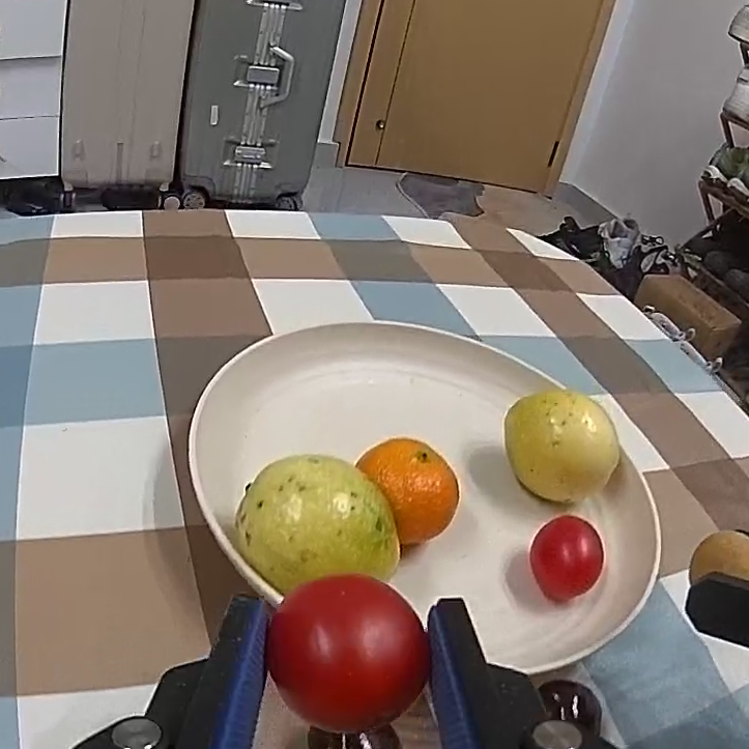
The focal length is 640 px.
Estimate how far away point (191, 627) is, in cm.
23.0
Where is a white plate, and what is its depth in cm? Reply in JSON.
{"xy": [338, 386], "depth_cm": 34.3}
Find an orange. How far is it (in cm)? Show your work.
Position in the image: (412, 476)
Edge pixels: (388, 439), (440, 531)
Apparent size = √((440 − 388)² + (531 − 439)²) = 106 px
True size ≈ 4.3 cm
Distance from the camera = focal length × true size ÷ apparent size = 640 × 4.3 ÷ 106 = 26.0 cm
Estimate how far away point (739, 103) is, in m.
1.329
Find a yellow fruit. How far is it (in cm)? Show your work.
Position in the image: (562, 438)
Edge pixels: (544, 391), (580, 499)
Apparent size = √((580 − 544)² + (499 − 391)²) = 114 px
True size ≈ 5.5 cm
Distance from the camera = focal length × true size ÷ apparent size = 640 × 5.5 ÷ 114 = 30.9 cm
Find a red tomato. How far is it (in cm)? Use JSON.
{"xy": [349, 658], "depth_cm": 10.9}
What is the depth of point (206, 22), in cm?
160.5
